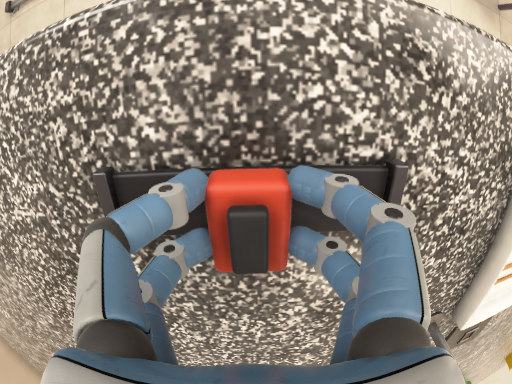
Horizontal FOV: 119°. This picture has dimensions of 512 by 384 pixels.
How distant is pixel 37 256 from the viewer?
0.198 m

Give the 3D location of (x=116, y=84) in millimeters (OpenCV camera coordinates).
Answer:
(-91, -70, 132)

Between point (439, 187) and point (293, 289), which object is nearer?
point (439, 187)

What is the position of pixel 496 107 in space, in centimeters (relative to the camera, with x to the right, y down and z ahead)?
(21.2, -7.5, 13.4)

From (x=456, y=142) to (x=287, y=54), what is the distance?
0.150 meters

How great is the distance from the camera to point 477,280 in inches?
8.41

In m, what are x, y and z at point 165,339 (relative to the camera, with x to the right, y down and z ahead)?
(-0.034, 0.056, 0.077)

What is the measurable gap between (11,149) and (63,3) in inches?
52.27

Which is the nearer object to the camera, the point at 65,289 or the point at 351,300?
the point at 351,300

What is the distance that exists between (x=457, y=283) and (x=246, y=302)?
0.876 ft

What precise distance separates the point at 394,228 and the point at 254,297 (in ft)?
0.569

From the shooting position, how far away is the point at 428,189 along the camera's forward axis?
0.548 ft

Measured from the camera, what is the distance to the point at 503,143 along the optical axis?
14.7cm

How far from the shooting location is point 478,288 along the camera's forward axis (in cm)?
20.9

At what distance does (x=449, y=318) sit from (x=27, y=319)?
73.3 centimetres

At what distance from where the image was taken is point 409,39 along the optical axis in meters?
0.119

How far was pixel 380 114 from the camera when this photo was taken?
0.469ft

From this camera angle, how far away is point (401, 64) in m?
0.128

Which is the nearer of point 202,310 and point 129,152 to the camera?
point 129,152

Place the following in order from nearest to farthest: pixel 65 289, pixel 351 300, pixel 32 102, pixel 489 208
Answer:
pixel 351 300, pixel 32 102, pixel 489 208, pixel 65 289

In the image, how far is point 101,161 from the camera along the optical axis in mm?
154

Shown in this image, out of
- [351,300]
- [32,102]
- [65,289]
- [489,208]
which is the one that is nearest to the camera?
[351,300]

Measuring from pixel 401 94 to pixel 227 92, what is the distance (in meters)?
0.115
